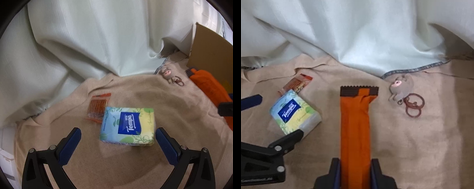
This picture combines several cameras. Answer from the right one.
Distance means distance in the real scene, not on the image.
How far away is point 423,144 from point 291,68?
10.98 inches

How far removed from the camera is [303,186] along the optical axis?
16.9 cm

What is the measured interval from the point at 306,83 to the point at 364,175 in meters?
0.210

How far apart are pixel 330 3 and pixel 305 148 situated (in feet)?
0.692

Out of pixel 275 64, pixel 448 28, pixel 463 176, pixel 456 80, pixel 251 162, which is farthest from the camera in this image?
pixel 275 64

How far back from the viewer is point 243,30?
23.3 cm

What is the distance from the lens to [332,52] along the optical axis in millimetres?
273

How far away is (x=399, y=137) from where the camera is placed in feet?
0.629

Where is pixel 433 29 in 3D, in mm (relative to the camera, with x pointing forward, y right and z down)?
(220, 117, -106)

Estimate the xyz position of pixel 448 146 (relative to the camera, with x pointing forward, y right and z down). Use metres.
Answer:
(0.172, 0.115, 0.061)

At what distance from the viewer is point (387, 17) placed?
0.237m

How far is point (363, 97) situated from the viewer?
12.8 cm

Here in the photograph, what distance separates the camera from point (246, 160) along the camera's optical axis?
0.108 m

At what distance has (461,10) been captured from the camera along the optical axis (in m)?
0.153

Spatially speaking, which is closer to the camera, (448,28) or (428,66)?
(448,28)

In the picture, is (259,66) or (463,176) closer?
(463,176)

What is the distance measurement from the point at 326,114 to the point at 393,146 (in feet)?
0.341

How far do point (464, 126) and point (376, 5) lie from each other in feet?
0.707

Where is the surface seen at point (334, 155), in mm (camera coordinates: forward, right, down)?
(189, -28, 77)

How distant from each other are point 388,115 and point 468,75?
165 millimetres

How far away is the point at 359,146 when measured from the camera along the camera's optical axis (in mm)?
110

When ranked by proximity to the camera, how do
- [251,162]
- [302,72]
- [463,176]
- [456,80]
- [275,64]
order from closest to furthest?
1. [251,162]
2. [463,176]
3. [456,80]
4. [302,72]
5. [275,64]

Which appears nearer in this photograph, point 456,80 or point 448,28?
point 448,28
